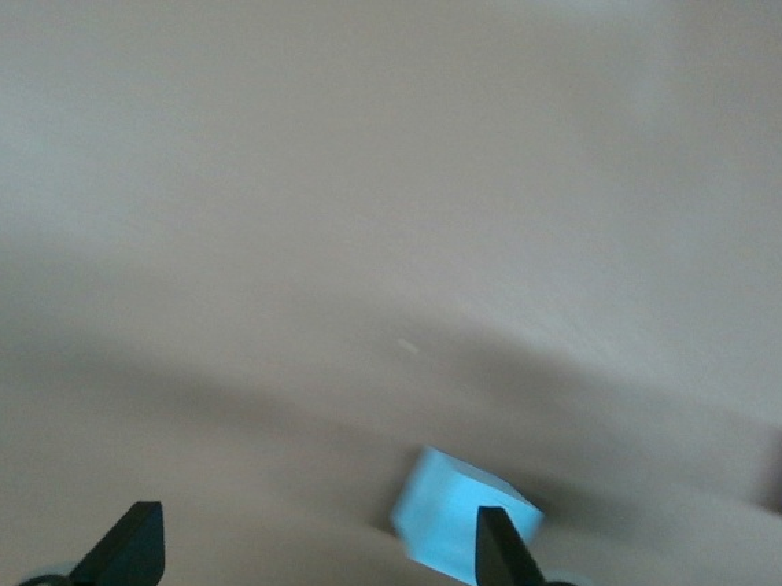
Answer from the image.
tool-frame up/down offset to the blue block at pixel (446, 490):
down 42 mm
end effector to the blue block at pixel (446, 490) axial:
144 mm
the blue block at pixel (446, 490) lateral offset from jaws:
right 64 mm
